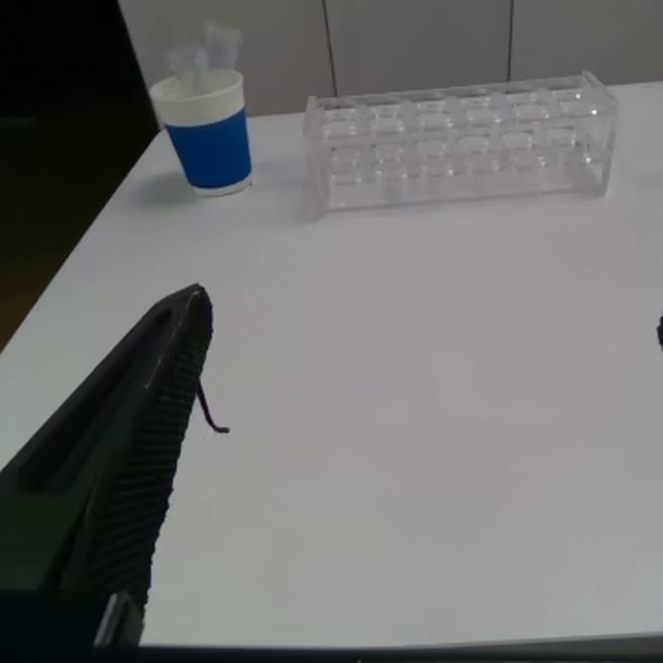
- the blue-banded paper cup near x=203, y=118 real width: 65 mm
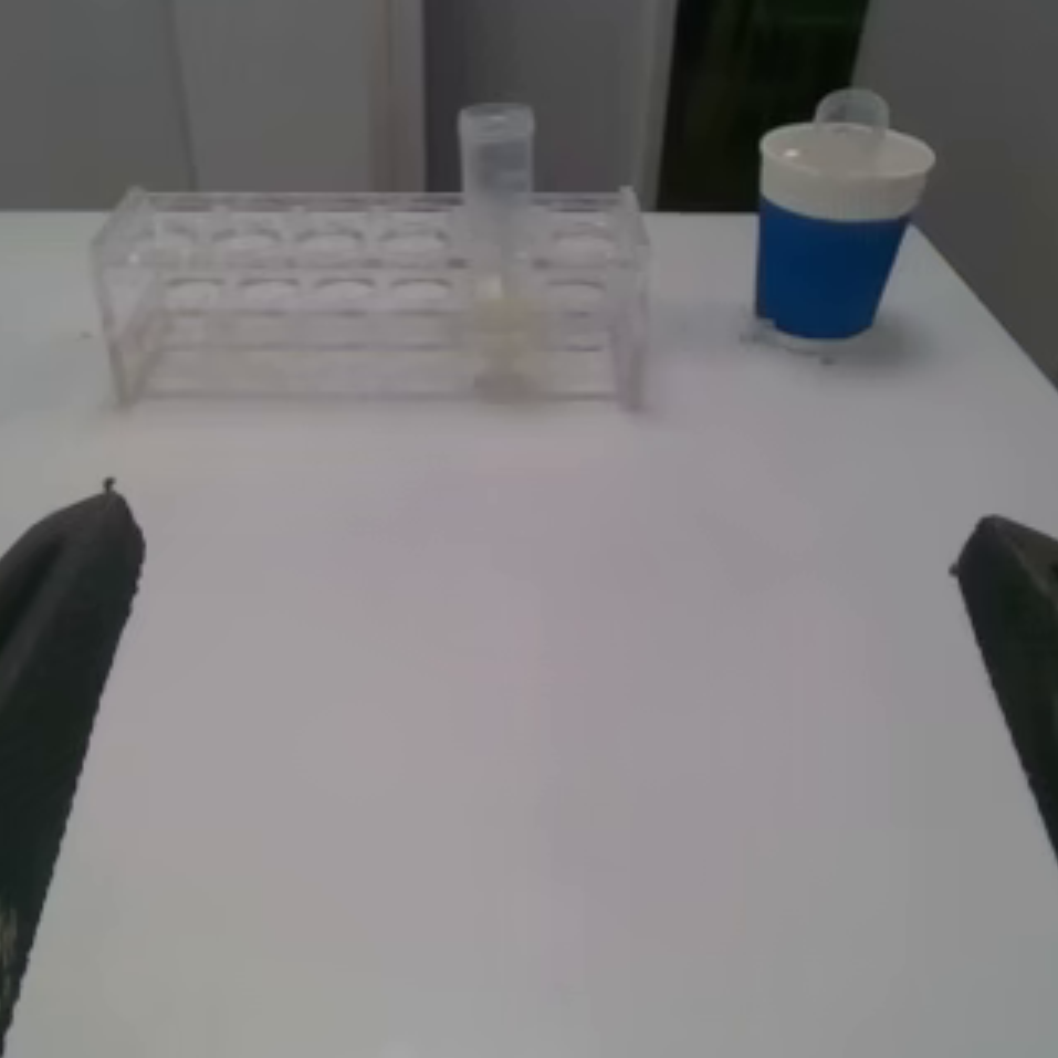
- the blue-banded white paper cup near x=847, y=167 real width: 65 mm
